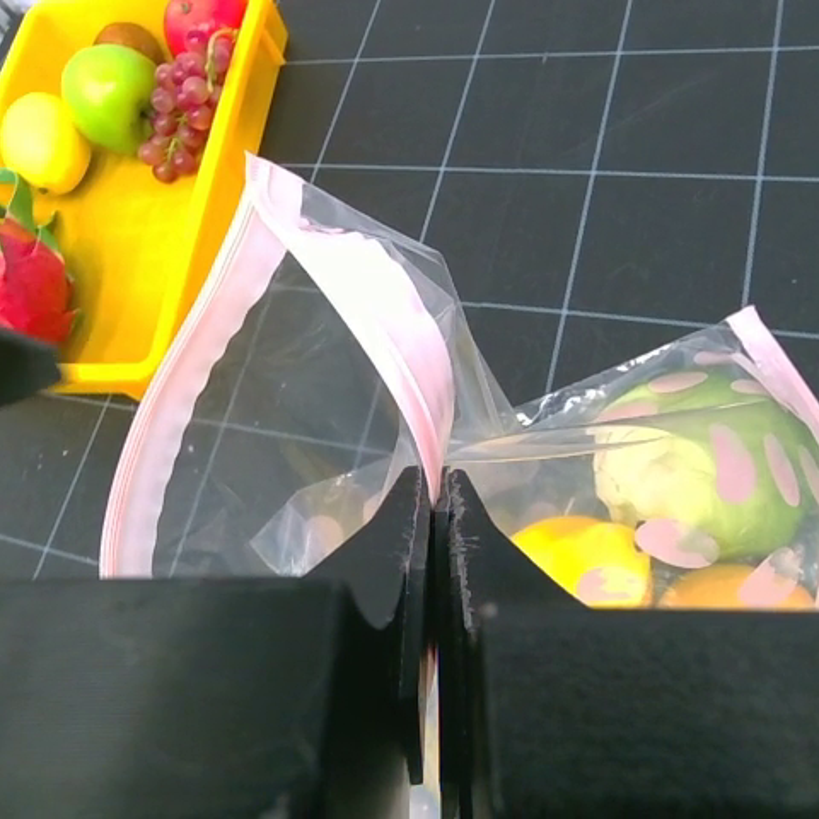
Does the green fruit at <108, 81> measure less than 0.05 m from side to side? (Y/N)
N

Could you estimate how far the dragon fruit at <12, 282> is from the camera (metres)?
0.452

